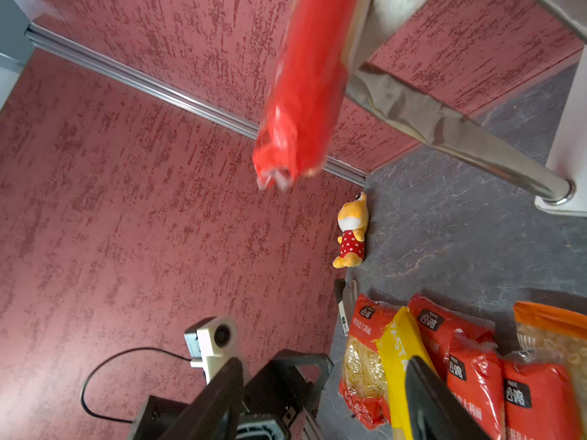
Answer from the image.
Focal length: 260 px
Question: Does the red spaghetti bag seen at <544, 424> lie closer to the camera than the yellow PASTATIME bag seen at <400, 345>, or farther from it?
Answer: Closer

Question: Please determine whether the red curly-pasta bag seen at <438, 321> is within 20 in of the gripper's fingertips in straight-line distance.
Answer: Yep

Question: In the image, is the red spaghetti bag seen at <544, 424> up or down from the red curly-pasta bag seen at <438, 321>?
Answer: Down

